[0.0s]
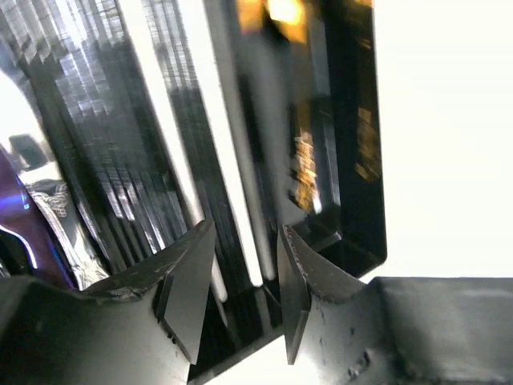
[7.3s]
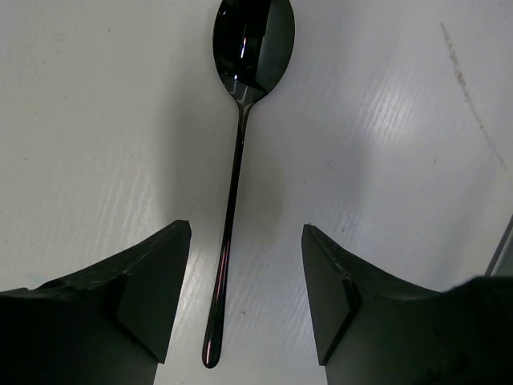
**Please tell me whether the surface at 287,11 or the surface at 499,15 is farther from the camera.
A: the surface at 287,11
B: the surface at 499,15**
B

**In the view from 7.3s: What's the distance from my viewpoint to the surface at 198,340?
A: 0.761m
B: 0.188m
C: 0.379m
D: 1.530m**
B

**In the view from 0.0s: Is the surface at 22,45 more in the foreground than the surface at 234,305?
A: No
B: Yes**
B

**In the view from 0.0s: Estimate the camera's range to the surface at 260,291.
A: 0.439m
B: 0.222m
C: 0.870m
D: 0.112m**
B

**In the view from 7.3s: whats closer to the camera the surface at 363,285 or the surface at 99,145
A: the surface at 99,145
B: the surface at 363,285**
B

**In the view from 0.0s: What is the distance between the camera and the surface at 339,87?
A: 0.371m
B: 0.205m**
B

